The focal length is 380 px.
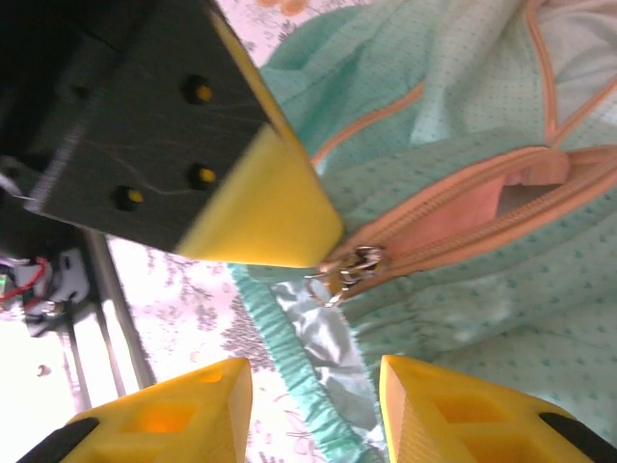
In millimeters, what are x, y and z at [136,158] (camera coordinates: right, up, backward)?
(-36, 15, -77)

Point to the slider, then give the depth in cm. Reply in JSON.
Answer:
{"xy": [352, 268], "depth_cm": 10.5}

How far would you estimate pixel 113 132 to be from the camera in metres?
0.076

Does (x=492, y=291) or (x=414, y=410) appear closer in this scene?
(x=414, y=410)

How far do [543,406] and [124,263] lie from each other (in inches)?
12.71

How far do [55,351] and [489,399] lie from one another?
0.342 m

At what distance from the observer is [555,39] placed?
0.252 meters

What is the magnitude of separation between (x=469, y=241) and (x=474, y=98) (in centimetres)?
18.9

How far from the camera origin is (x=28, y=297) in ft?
1.075

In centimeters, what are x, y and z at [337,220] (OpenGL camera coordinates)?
(0.7, 0.3, -9.9)

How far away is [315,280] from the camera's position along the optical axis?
4.47 inches

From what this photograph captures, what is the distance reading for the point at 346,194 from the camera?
0.109 metres

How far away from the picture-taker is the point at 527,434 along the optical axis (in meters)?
0.058

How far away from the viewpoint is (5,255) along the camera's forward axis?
31.4 centimetres

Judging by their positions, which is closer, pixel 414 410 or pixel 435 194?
pixel 414 410

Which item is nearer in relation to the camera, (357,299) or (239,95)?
(239,95)

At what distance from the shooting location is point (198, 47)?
0.072 metres
